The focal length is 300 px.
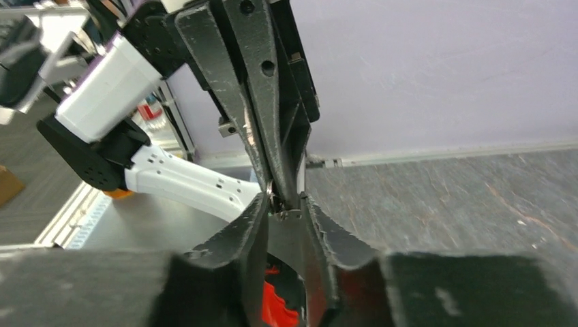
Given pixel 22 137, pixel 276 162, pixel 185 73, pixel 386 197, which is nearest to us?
pixel 276 162

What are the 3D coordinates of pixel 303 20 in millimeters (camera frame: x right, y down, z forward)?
(31, -274, 560)

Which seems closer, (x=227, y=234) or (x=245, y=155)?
(x=227, y=234)

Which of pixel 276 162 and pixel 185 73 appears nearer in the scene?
pixel 276 162

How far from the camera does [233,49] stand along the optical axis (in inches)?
6.51

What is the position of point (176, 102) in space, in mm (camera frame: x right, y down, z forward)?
(-261, -145, 688)

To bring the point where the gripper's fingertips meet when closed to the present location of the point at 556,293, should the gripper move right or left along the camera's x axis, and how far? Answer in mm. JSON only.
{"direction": "right", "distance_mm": 30}

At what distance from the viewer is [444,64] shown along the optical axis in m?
0.602

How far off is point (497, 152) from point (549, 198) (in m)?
0.143

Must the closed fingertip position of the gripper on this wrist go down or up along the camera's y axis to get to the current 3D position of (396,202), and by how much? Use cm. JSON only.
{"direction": "down", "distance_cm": 5.9}

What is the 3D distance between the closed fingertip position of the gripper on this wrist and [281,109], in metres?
0.070

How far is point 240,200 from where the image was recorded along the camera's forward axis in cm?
42.5

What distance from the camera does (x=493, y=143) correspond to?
720mm

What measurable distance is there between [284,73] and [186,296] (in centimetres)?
16.3

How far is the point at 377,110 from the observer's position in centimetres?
68.0

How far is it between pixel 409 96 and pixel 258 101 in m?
0.578

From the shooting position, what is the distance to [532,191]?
557 millimetres

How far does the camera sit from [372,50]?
1.933 ft

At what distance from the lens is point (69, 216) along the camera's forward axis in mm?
682

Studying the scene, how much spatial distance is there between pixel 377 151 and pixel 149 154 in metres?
0.544

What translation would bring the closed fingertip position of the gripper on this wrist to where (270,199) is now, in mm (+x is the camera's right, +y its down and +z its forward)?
(-7, 2, 11)

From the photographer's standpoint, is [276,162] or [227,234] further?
[276,162]

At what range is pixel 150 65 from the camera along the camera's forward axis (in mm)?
284

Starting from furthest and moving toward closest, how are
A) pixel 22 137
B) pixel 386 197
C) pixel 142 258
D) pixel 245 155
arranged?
pixel 22 137 → pixel 245 155 → pixel 386 197 → pixel 142 258

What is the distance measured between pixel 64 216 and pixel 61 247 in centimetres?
10.2

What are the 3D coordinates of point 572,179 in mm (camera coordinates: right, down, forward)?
(551, 29, 566)

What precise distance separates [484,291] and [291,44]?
0.189 m
